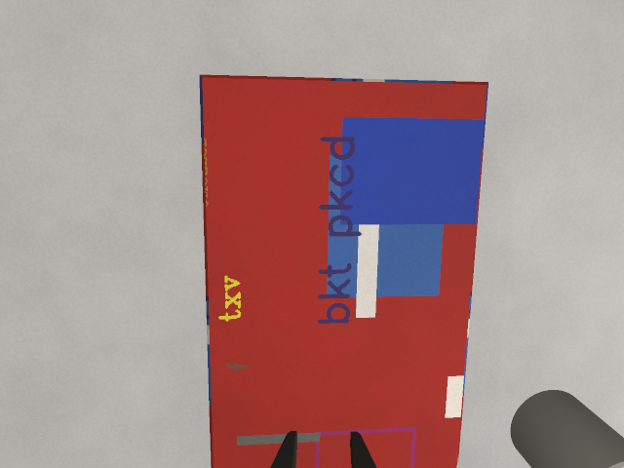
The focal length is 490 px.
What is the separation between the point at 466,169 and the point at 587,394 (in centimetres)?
10.5

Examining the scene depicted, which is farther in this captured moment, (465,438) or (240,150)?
(465,438)

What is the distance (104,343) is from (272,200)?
76mm

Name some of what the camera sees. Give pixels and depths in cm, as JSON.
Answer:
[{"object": "box", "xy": [338, 265], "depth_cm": 13.4}, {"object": "cylinder", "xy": [564, 434], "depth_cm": 15.3}]

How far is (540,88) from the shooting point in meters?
0.154

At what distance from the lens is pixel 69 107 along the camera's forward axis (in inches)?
5.57

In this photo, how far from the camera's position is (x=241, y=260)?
13.1cm

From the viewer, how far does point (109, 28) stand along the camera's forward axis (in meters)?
0.138

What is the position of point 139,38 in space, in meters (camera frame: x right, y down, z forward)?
(-0.049, -0.056, 0.140)

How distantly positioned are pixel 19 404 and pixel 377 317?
119mm

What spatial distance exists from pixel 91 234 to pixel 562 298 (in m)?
0.157

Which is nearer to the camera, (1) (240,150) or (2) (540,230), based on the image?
(1) (240,150)

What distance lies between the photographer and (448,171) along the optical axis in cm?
13.2

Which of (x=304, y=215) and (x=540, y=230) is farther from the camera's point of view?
(x=540, y=230)

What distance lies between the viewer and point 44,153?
0.143 m

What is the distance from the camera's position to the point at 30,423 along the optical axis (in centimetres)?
15.9

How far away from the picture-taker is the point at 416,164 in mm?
131

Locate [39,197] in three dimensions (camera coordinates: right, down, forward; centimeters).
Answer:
(-8.1, -1.1, 14.5)
